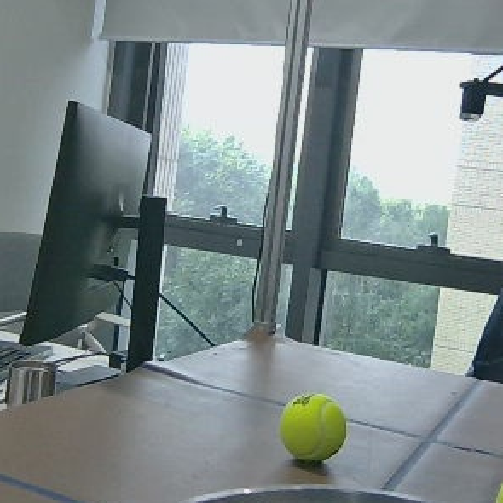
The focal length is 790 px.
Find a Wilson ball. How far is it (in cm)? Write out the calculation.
Pixel: (314, 422)
Opposite edges: (312, 394), (312, 461)
Size in the image = 461 − 394 = 67 px
Physical size ≈ 6.3 cm
Distance from the camera = focal length × physical size / size in the image = 790 × 6.3 / 67 = 74.3 cm
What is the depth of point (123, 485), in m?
0.674
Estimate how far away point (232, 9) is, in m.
2.764
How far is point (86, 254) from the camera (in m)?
1.144
